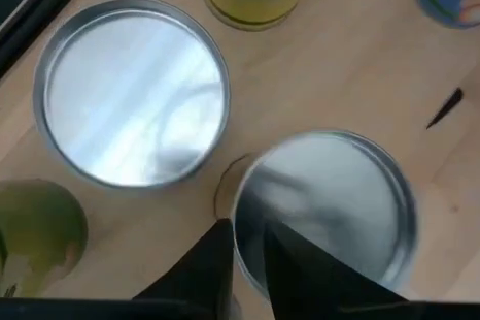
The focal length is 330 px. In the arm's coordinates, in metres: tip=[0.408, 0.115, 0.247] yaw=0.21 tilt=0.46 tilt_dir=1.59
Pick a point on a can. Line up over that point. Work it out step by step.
Can: pixel (251, 5)
Going straight down, the gripper lands at: (216, 219)
Gap right in the image ≈ 0.018 m
Gap up in the image ≈ 0.122 m
Image right, in the arm's axes = (cos(yaw), sin(yaw)) = (cos(0.21), sin(0.21)) = (0.978, 0.208)
Image up, in the arm's axes = (-sin(yaw), cos(yaw)) = (-0.208, 0.978)
Move = gap right * image right + gap up * image up = 0.018 * (0.978, 0.208) + 0.122 * (-0.208, 0.978) = (-0.008, 0.123) m
New position = tip + move = (0.408, 0.115) + (-0.008, 0.123) = (0.400, 0.238) m
Length of the move = sqrt((-0.008)^2 + 0.123^2) = 0.123 m
Lined up already (within 0.02 m)? 0.123 >= 0.02, so no
